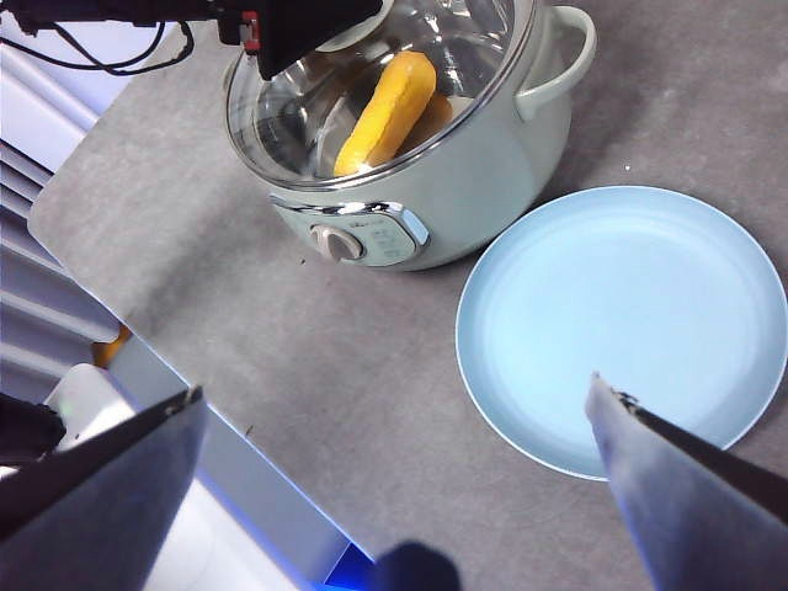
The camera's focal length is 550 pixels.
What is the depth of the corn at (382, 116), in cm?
43.4
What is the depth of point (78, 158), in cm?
76.5
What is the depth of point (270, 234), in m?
0.55
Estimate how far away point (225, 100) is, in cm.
44.4
